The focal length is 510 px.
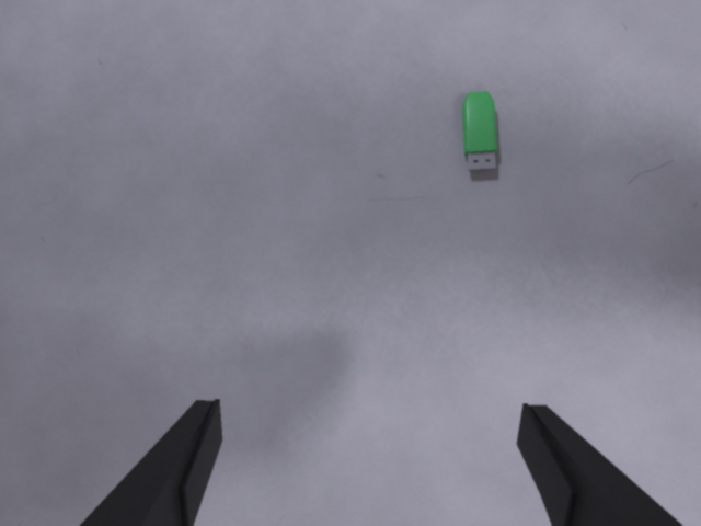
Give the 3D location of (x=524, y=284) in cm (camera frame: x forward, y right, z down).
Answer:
(26.0, 8.9, 1.1)

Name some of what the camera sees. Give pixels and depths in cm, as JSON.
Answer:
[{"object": "plug", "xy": [480, 130], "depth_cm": 26.6}]

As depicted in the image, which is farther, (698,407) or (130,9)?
(130,9)

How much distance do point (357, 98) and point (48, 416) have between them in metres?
0.254

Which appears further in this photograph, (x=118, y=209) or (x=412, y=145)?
(x=118, y=209)

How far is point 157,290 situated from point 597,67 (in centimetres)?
27.2

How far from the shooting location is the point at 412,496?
0.254 m

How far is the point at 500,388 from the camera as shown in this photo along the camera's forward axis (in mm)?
255

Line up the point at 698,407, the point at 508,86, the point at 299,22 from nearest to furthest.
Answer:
the point at 698,407 → the point at 508,86 → the point at 299,22

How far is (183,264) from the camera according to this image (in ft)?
0.952

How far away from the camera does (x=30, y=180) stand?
31.4cm

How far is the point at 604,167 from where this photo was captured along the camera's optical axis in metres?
0.262

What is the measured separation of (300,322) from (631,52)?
0.228 metres

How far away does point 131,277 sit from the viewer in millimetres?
294

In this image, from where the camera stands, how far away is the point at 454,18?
0.287 meters

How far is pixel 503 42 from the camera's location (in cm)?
28.0

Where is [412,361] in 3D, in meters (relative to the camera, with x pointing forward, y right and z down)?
(0.263, 0.032, 0.051)

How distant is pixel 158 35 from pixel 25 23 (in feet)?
0.315
